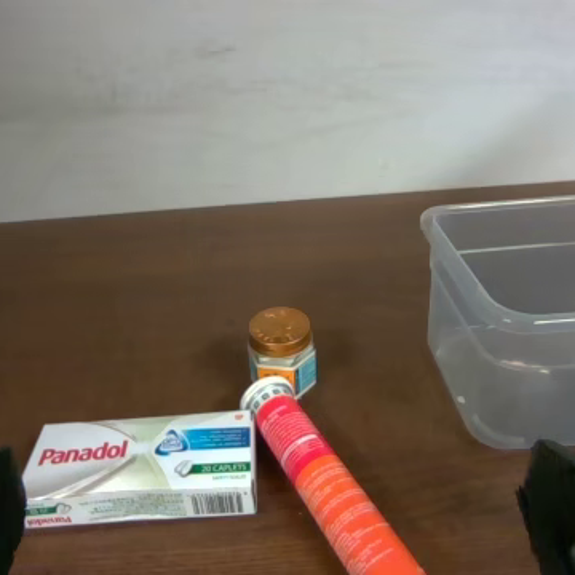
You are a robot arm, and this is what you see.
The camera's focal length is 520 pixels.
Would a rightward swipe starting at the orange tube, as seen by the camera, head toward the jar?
no
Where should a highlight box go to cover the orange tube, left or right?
right
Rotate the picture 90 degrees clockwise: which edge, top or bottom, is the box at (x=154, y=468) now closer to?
top
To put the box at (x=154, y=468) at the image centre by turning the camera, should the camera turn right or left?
left
